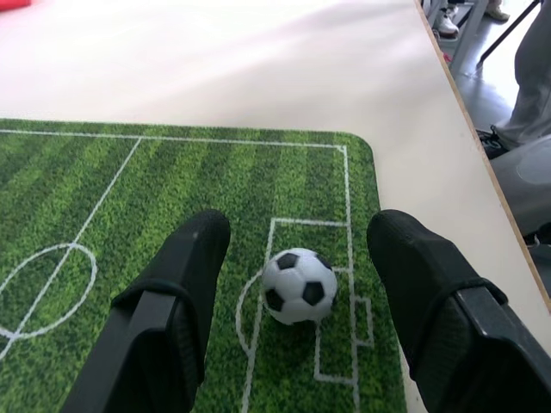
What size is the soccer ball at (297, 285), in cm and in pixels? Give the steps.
Actual size ≈ 2.1 cm
Edges: (263, 289), (335, 281)
Size in pixels = √((335 - 263)² + (289 - 281)²) = 72 px
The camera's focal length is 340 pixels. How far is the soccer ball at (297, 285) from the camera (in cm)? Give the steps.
Distance from the camera = focal length · actual size / size in pixels = 340 · 2.1 / 72 = 9.9 cm
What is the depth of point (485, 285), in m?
0.064
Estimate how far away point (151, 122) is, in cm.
18.0
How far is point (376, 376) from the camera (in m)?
0.093
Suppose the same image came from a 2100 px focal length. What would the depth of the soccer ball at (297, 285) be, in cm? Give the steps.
Distance from the camera = focal length · actual size / size in pixels = 2100 · 2.1 / 72 = 61.2 cm
